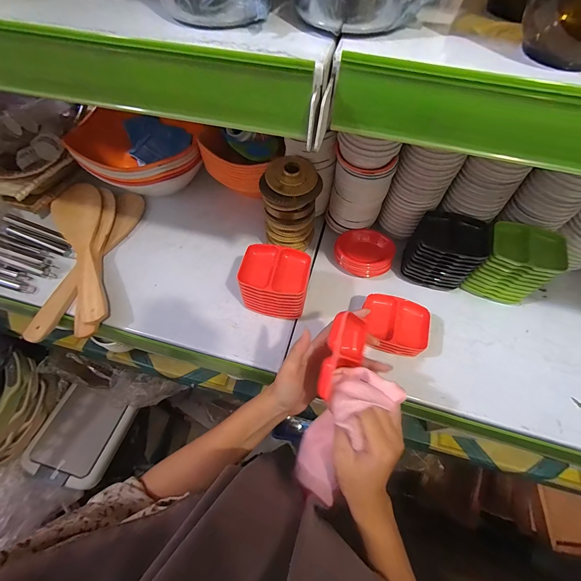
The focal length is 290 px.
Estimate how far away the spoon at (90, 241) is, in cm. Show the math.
Edges: (77, 183), (42, 340)
Real span parallel to the image plane ≈ 28.8 cm
Span in pixels = √((77 − 42)² + (340 − 183)²) = 161 px
Distance from the camera = focal length × real span ÷ span in pixels = 290 × 28.8 ÷ 161 = 51.9 cm
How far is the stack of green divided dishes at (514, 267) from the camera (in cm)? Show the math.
Edges: (460, 287), (565, 241)
Real span parallel to the image plane ≈ 18.6 cm
Span in pixels = √((565 − 460)² + (287 − 241)²) = 115 px
Distance from the camera = focal length × real span ÷ span in pixels = 290 × 18.6 ÷ 115 = 46.9 cm
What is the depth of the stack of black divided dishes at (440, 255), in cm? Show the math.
Edges: (408, 239), (484, 260)
Real span parallel to the image plane ≈ 13.0 cm
Span in pixels = √((484 − 408)² + (260 − 239)²) = 79 px
Distance from the camera = focal length × real span ÷ span in pixels = 290 × 13.0 ÷ 79 = 47.7 cm
